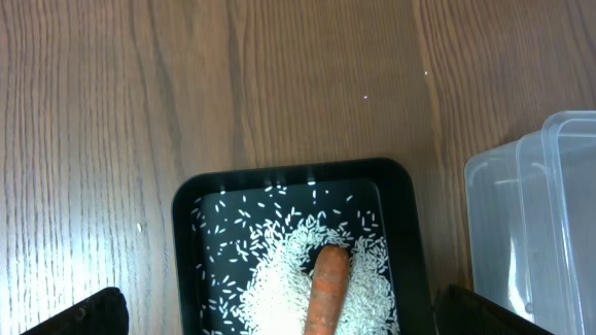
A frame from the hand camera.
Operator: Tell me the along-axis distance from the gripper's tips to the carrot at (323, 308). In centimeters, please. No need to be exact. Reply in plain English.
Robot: 12 cm along the approach axis.
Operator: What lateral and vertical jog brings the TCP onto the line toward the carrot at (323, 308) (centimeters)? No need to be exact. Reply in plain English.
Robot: That's 3 cm to the right and 13 cm down.
